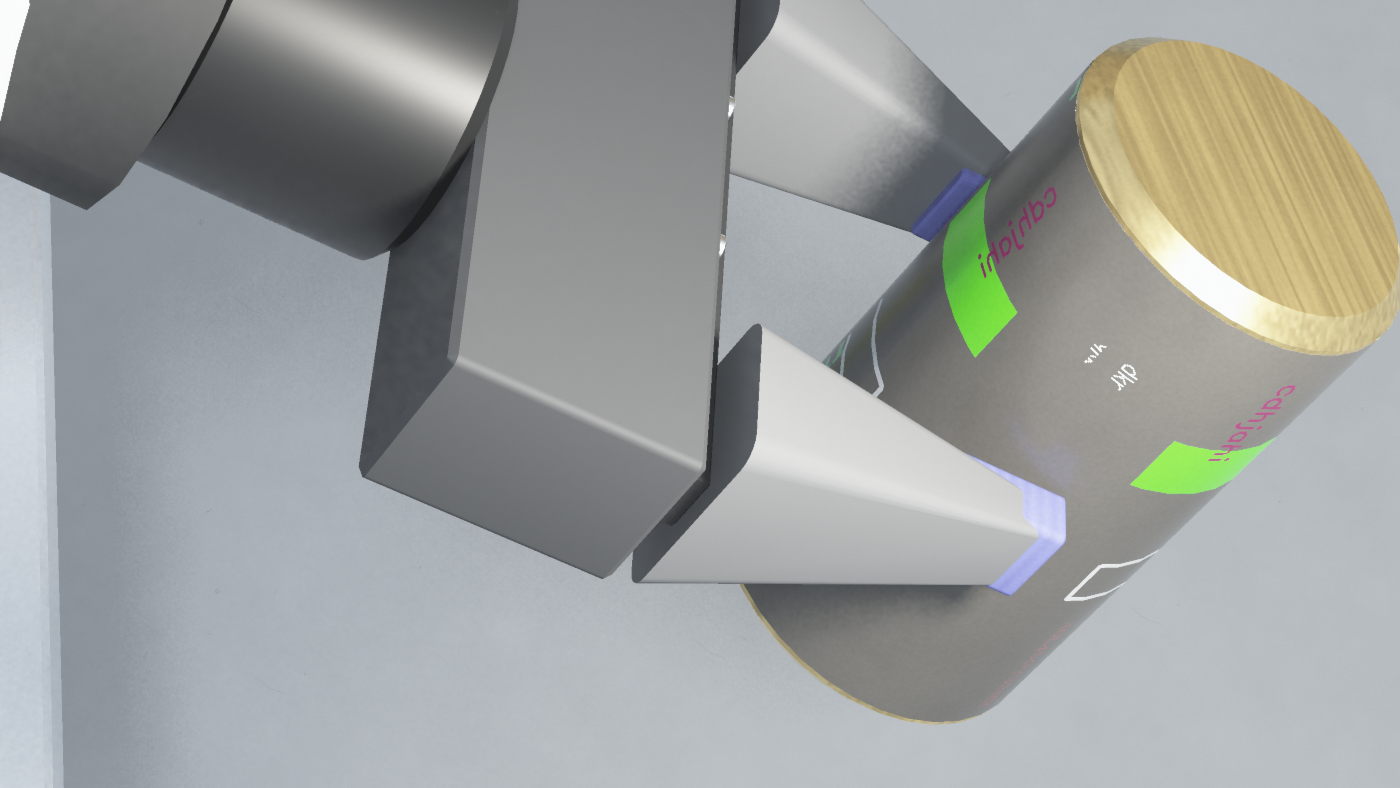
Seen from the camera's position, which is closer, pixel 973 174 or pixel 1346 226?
pixel 1346 226

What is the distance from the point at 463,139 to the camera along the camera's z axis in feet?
2.107

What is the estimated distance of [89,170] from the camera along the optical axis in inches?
24.82

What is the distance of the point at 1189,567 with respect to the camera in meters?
1.793

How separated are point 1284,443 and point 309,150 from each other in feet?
4.044

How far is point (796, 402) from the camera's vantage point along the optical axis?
64.2 centimetres

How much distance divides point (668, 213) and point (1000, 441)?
0.070 meters

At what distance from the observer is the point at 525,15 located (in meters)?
0.669

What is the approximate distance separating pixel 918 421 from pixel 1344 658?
1118 millimetres

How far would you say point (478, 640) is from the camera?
176.7cm

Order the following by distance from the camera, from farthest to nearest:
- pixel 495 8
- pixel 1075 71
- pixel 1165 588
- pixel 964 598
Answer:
1. pixel 1075 71
2. pixel 1165 588
3. pixel 964 598
4. pixel 495 8

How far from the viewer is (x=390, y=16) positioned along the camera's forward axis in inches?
25.05

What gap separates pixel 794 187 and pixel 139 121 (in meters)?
0.146

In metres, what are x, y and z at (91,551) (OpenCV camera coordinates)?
(-0.268, 0.069, 1.784)

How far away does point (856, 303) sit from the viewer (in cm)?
185.8

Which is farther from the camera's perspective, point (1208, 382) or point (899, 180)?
point (899, 180)

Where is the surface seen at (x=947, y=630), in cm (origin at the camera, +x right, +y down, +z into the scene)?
(4.3, 4.1, 70.6)
